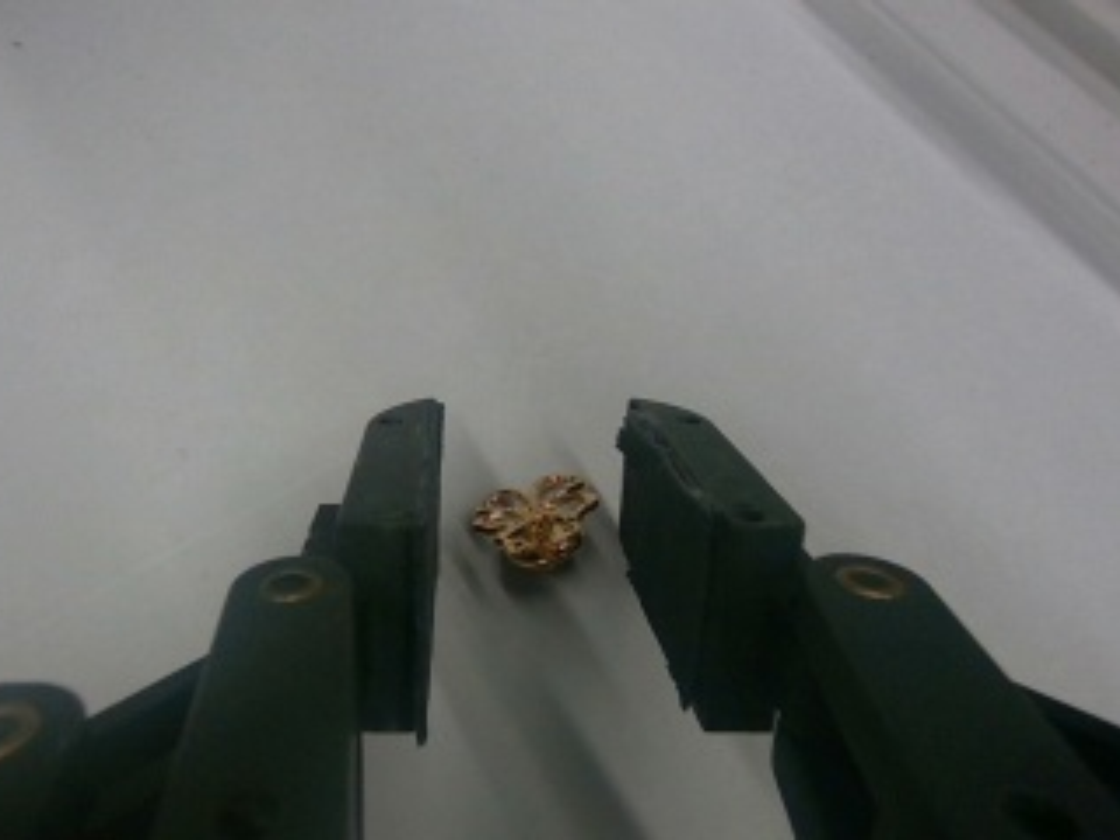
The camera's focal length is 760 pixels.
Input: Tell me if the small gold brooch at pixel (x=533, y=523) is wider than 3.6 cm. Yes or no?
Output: No
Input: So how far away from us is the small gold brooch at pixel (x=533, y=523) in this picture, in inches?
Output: 4.4 in
